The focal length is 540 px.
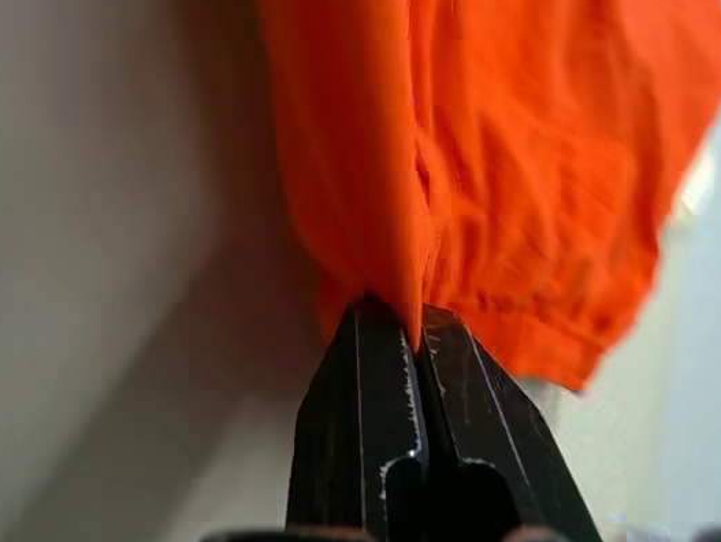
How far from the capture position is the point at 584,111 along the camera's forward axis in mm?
161

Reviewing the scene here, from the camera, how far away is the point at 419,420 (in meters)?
0.06

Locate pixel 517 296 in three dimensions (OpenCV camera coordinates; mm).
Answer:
(39, 6, 135)

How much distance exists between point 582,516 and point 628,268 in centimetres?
14.5

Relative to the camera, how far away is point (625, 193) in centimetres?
17.7

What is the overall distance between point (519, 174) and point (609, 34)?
0.245 ft

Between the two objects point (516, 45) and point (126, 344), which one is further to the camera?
point (516, 45)

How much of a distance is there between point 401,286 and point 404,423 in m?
0.02

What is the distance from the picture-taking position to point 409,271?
7.7 cm

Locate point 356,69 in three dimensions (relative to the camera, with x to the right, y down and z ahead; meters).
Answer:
(0.000, -0.026, 0.069)

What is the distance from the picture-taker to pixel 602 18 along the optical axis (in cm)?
16.5

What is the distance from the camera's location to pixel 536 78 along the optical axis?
143mm

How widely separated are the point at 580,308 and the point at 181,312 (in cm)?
11.7

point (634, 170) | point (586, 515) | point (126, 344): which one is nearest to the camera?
point (586, 515)

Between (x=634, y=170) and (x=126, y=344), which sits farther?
(x=634, y=170)

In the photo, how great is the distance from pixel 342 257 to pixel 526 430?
3.6 cm

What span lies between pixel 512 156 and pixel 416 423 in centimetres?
8.3

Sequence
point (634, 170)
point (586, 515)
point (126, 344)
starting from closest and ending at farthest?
point (586, 515) < point (126, 344) < point (634, 170)

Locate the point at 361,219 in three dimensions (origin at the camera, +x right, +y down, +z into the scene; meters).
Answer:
(0.000, -0.007, 0.079)

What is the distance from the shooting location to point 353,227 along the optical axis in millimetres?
80

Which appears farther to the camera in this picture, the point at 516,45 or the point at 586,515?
the point at 516,45

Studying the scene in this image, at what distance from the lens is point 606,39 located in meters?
0.17

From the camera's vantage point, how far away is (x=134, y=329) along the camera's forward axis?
0.08 meters
